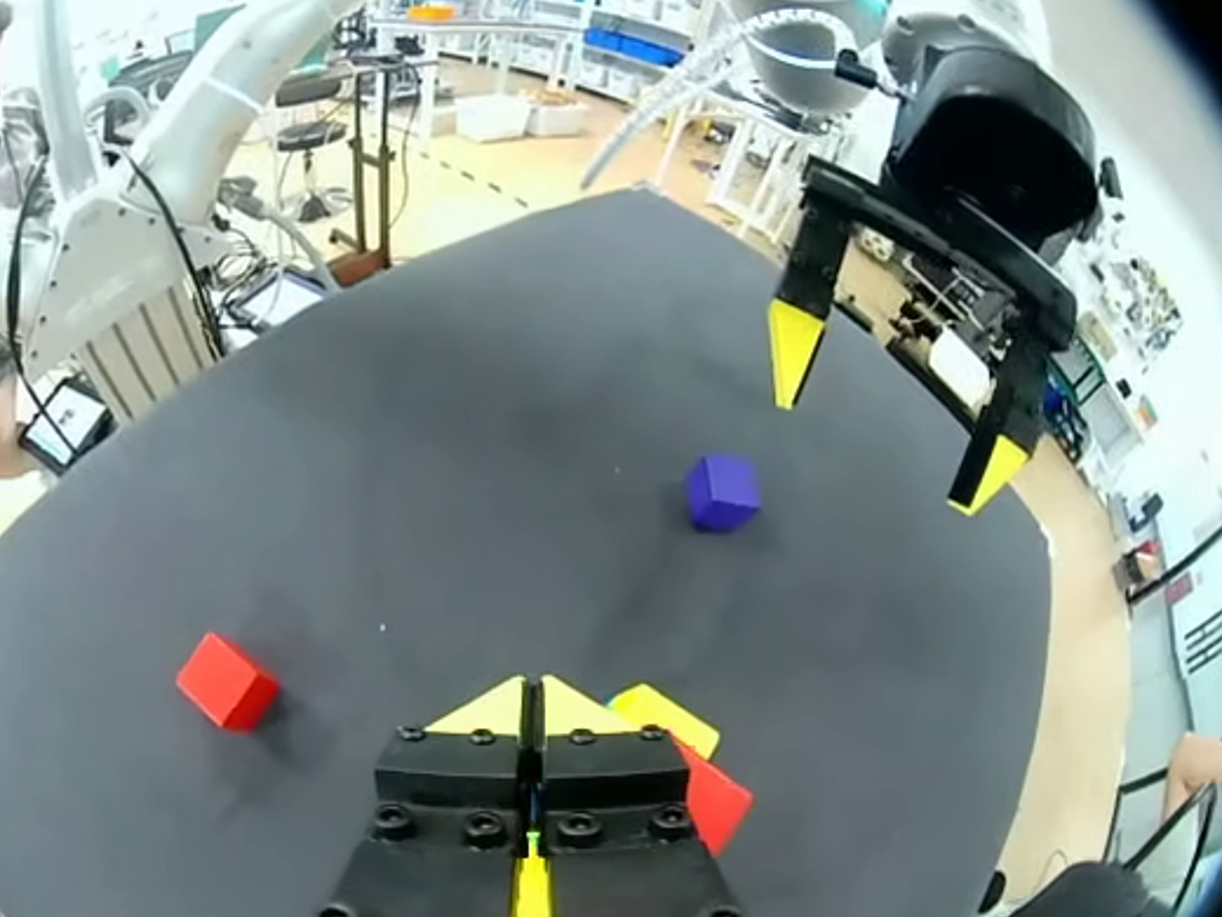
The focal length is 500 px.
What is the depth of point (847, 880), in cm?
17.4
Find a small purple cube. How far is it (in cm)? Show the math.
Pixel: (720, 483)
Edges: (722, 454), (722, 530)
Size in the image = 530 - 454 = 76 px
Real size ≈ 4.2 cm
Distance = focal length * real size / size in the image = 500 * 4.2 / 76 = 27.6 cm
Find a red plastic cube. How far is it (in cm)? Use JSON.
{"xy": [219, 678], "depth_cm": 15.9}
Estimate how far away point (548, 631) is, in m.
0.228
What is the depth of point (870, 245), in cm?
243.0
